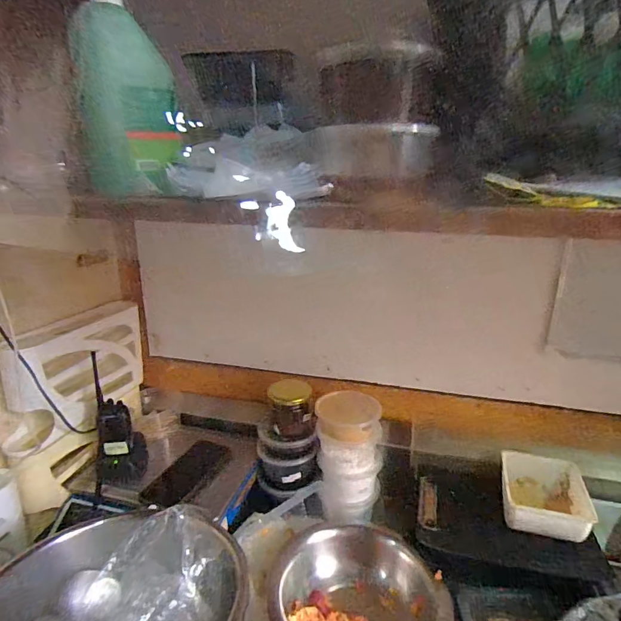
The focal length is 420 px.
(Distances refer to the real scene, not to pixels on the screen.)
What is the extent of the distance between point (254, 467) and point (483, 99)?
705 millimetres

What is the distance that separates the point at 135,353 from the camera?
90.2 centimetres

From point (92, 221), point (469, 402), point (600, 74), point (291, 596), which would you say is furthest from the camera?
point (92, 221)

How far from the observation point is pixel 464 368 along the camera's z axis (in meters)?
0.789

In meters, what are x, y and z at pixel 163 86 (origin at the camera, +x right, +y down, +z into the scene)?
(-0.159, -0.242, 0.456)

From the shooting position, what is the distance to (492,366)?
0.773m

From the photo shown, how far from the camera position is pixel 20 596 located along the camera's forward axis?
483 millimetres

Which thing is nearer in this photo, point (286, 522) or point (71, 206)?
point (286, 522)

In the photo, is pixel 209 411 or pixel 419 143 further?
pixel 209 411

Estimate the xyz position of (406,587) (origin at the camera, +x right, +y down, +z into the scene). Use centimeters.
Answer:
(13.7, 39.5, 60.3)

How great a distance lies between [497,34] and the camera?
0.340m

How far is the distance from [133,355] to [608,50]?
0.883 meters

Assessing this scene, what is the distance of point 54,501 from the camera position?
760 millimetres

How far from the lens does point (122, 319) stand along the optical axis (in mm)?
877

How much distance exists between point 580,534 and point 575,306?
34.1 centimetres

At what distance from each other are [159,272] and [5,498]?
0.483 m

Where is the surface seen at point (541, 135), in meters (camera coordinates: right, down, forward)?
(0.198, -0.151, 0.364)

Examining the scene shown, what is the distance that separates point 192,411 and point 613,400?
805 mm

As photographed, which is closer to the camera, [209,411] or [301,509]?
[301,509]

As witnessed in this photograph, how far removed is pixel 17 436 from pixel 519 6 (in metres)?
0.874

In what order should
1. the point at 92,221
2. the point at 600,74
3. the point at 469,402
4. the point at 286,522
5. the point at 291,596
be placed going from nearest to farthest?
the point at 600,74 < the point at 291,596 < the point at 286,522 < the point at 469,402 < the point at 92,221

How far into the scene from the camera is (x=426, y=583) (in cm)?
59.5

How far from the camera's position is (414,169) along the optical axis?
1.297 ft
